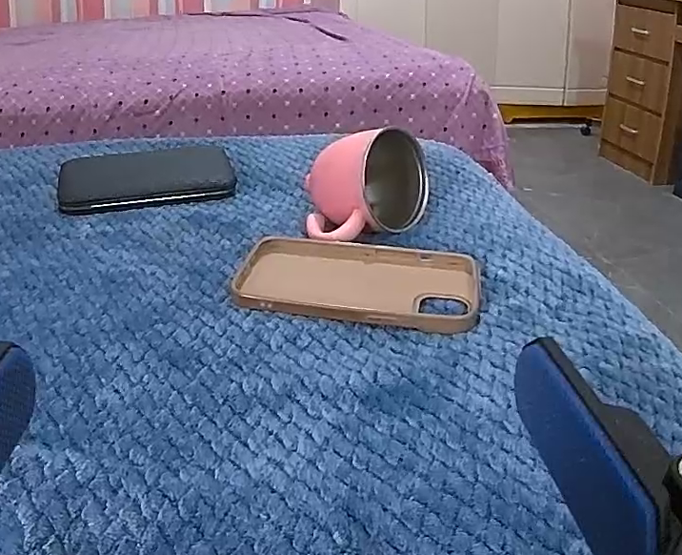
Input: Distance of the spot at pixel (661, 215) from the lens (centimetres)? Answer in JSON.
Output: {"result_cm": 180}
Input: I need to know which of the spot at pixel (561, 277) and the spot at pixel (162, 544) is farther from the camera. Answer in JSON.
Output: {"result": "spot at pixel (561, 277)"}
Input: What is the direct line distance between the spot at pixel (304, 150) and the spot at pixel (162, 544) (centimetres)? Answer in JSON.
Output: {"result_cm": 43}
